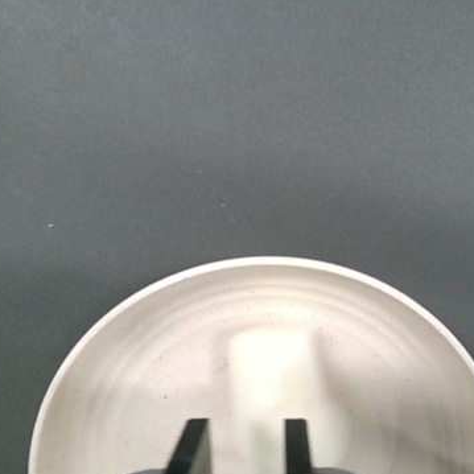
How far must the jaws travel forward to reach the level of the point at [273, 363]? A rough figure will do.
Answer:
6 cm
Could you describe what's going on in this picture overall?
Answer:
A round, off-white dish sits on a plain dark grey surface, seen from above. A blurry, pale block-like object is over the dish, between two dark gripper fingers at the bottom of the view. The upper part of the picture is mostly empty surface.
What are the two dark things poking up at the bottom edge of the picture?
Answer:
The gripper's fingertips
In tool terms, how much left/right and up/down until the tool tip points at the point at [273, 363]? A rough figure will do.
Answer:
right by 1 cm, up by 2 cm
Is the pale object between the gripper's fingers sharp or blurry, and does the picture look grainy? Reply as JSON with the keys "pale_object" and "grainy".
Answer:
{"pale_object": "blurry", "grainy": true}
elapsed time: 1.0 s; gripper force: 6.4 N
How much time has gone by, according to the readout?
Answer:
1.0 s
